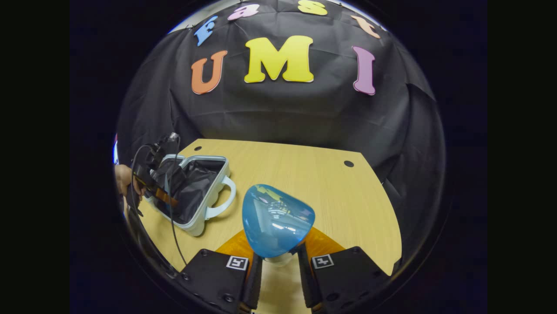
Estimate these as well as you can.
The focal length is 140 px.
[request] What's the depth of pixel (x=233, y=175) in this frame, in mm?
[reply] Measured from the camera, pixel (x=233, y=175) is 503 millimeters away.
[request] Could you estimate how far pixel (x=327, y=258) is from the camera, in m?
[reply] From the lens, pixel (x=327, y=258) is about 0.065 meters away.
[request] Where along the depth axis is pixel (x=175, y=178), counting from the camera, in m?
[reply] Seen from the camera, pixel (x=175, y=178) lies at a depth of 0.412 meters.
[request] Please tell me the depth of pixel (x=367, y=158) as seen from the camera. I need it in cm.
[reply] The z-distance from the camera to pixel (x=367, y=158) is 74.5 centimeters.
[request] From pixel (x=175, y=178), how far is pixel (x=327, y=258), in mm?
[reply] distance from pixel (x=175, y=178) to pixel (x=327, y=258) is roughly 554 millimeters
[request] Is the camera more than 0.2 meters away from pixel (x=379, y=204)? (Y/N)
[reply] Y
